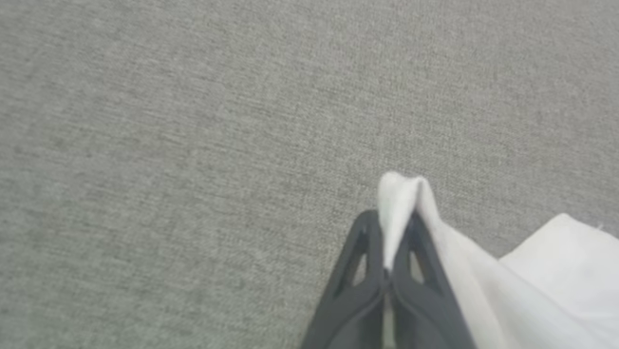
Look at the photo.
How far do you reckon the point at (x=84, y=280) is from the point at (x=212, y=114)?
(1) 6cm
(2) 3cm
(3) 1cm
Answer:
1
Need to know if the point at (x=84, y=280) is further from the camera than the point at (x=212, y=114).
(1) Yes
(2) No
Answer:
2
How far back from the point at (x=604, y=242) is the point at (x=611, y=37) along the optical axis?
(1) 5cm
(2) 10cm
Answer:
2
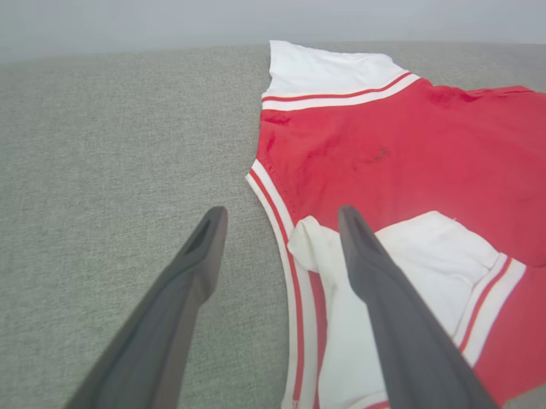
How far do you reckon the point at (x=285, y=244) is from the point at (x=534, y=316)?
(1) 72cm
(2) 18cm
(3) 36cm
Answer:
2
Need to know if the point at (x=535, y=330) is further from the camera than the point at (x=247, y=66).
(1) Yes
(2) No
Answer:
2
How far back from the point at (x=177, y=168) is the point at (x=395, y=87) along the optical axis?
(1) 5cm
(2) 3cm
Answer:
1
